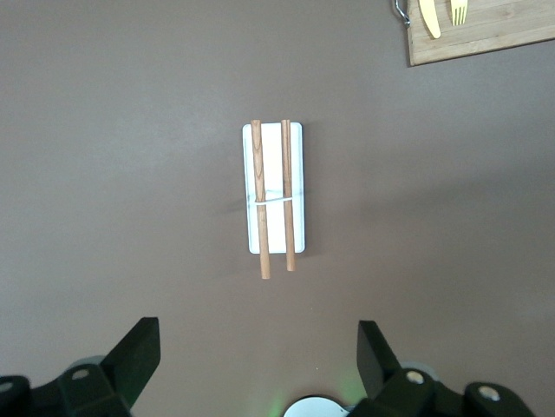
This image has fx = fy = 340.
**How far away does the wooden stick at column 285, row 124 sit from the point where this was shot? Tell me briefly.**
I'd say 50.2 cm.

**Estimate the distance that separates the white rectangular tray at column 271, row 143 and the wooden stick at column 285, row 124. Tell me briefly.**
Around 9.7 cm.

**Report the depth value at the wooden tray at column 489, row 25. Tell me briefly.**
54.8 cm, roughly.

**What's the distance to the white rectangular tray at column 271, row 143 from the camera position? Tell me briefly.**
It's 59.5 cm away.

